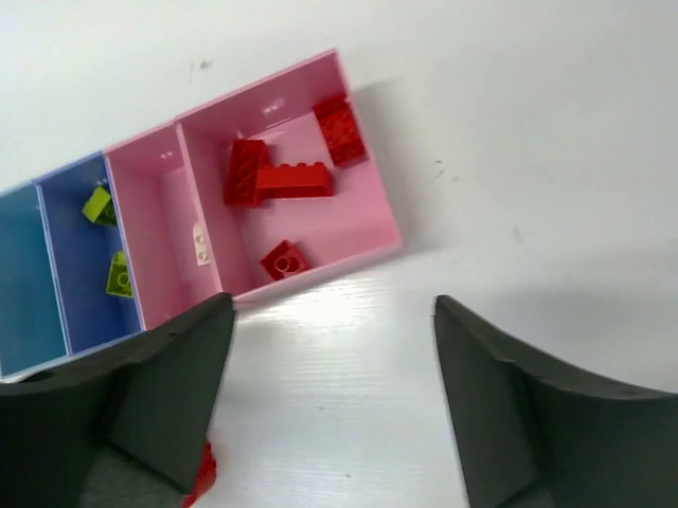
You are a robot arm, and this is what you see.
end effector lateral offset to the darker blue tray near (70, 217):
10.4in left.
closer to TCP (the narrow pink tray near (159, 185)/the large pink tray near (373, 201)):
The large pink tray.
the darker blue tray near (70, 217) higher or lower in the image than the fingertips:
Higher.
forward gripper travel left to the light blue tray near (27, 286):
6.1in.
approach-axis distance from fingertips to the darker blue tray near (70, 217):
7.8in.
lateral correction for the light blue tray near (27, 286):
12.5in left.
